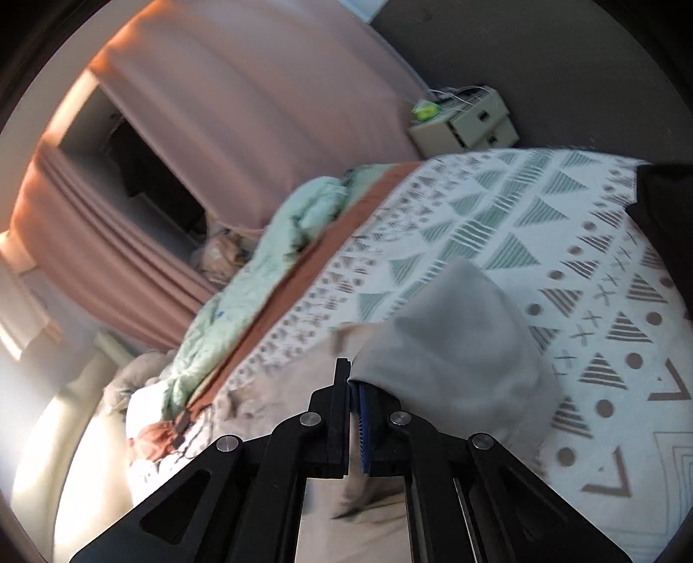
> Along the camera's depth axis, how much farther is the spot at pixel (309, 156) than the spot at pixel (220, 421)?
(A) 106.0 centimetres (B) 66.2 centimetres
B
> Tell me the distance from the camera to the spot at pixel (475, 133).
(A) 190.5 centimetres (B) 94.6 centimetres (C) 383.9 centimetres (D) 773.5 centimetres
B
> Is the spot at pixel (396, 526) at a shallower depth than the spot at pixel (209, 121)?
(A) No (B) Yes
B
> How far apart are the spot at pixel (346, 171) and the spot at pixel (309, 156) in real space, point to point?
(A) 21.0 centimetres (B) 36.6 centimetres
A
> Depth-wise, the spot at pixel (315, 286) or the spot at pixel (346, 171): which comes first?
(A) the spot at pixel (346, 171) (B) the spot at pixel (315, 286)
B
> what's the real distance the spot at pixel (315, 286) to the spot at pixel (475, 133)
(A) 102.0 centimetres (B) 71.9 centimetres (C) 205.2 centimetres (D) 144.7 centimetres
A
